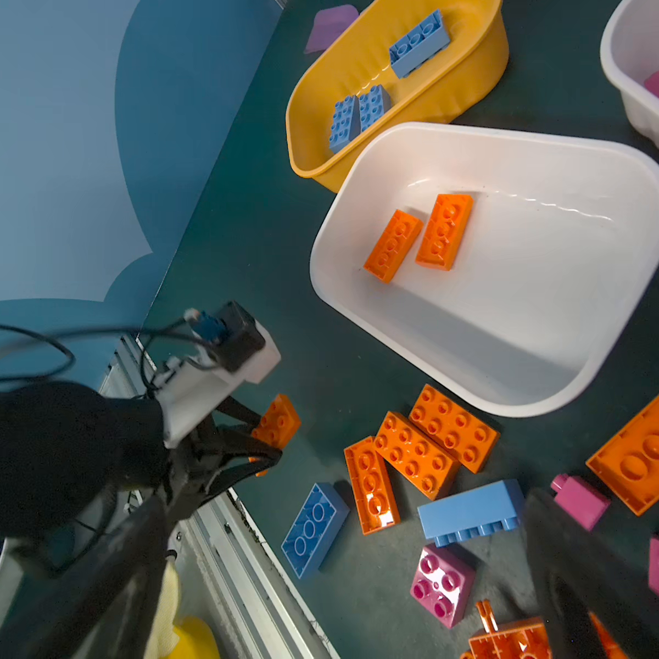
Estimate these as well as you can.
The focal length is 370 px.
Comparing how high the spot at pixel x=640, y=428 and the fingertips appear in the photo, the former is higher.
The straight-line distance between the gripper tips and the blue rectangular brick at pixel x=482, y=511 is 18.2 cm.
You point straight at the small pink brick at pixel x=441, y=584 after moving 7.0 cm to the right and 17.5 cm down.
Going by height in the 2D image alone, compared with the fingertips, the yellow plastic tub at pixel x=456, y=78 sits higher.
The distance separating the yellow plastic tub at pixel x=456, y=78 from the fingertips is 34.8 cm.
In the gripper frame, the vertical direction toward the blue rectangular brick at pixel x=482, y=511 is down.
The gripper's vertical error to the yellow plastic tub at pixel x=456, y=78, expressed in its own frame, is 10.7 cm up.
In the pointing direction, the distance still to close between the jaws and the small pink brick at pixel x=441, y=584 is 7.6 cm.
